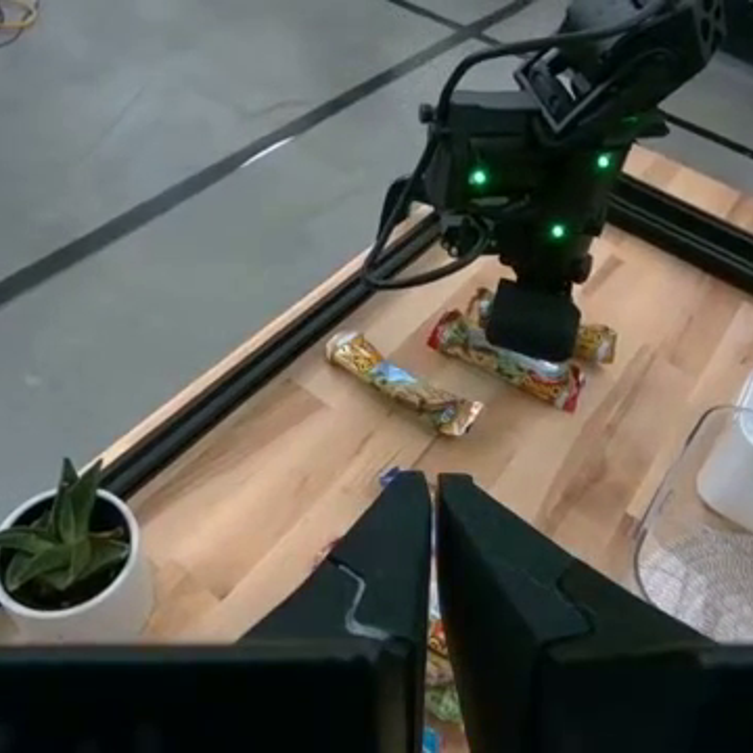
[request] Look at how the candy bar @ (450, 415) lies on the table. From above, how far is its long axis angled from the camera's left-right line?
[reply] ~36 degrees
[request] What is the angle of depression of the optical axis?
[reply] ~50 degrees
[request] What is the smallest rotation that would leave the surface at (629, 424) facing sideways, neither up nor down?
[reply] ~90 degrees
